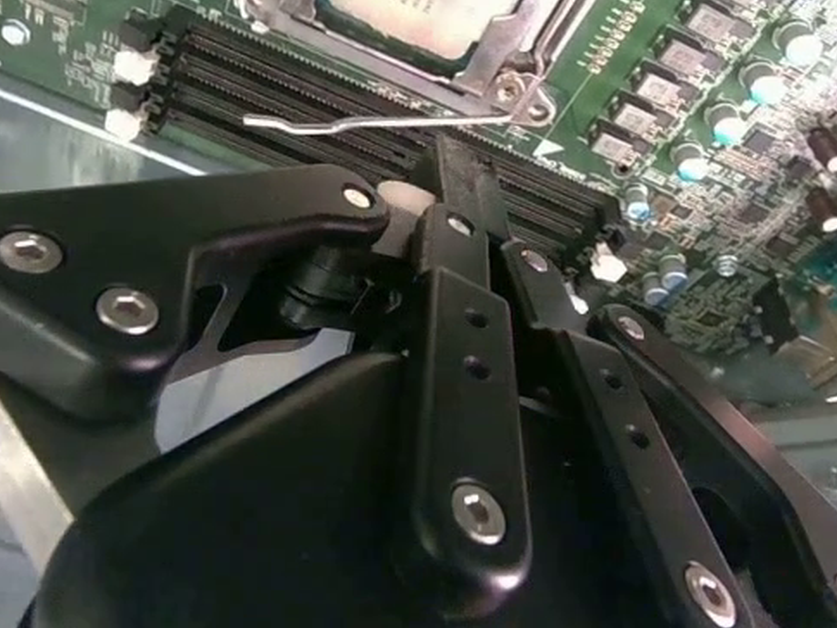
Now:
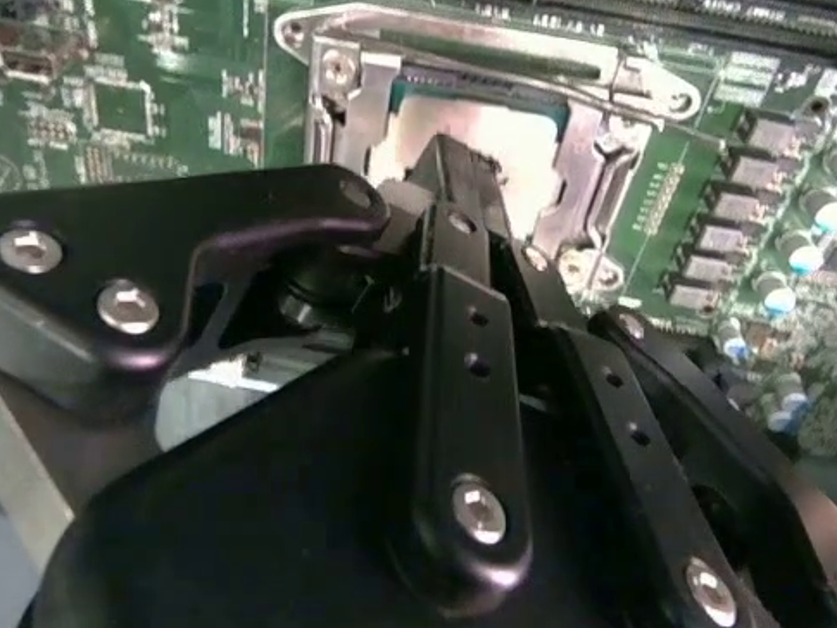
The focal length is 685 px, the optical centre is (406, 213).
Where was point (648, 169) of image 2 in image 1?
[609, 1]
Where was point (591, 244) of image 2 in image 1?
[533, 69]
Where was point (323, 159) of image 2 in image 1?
out of view
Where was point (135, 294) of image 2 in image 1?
on the gripper
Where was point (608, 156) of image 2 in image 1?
out of view
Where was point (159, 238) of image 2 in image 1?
on the gripper
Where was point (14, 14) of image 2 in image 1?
out of view
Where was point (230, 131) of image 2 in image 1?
out of view
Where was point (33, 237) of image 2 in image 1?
on the gripper
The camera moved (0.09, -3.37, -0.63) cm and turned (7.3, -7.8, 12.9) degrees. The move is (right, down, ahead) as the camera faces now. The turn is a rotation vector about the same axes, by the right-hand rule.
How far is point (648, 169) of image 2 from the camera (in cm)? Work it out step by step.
Same point in image 1: (609, 1)
Lens distortion: small
Corrected for the turn = (609, 1) rotated by (-7.3, 7.8, -12.9) degrees = (661, 35)
Shift in y = 35 − 169 = -134 px
Pixels from centre = 35 − 213 = -178 px
Depth = (focal length × move down − pixels from centre × move ahead) ÷ shift = (685 × (-3.37) − (-178) × (-0.63)) ÷ (-134) = (-2308.45 − 112.14) ÷ (-134) = -2420.59 ÷ (-134) = 18.1 cm
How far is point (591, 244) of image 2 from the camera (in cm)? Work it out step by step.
Same point in image 1: (533, 69)
Lens distortion: small
Corrected for the turn = (533, 69) rotated by (-7.3, 7.8, -12.9) degrees = (602, 119)
Shift in y = 119 − 244 = -125 px
Pixels from centre = 119 − 213 = -94 px
Depth = (focal length × move down − pixels from centre × move ahead) ÷ shift = (685 × (-3.37) − (-94) × (-0.63)) ÷ (-125) = (-2308.45 − 59.22) ÷ (-125) = -2367.67 ÷ (-125) = 18.9 cm
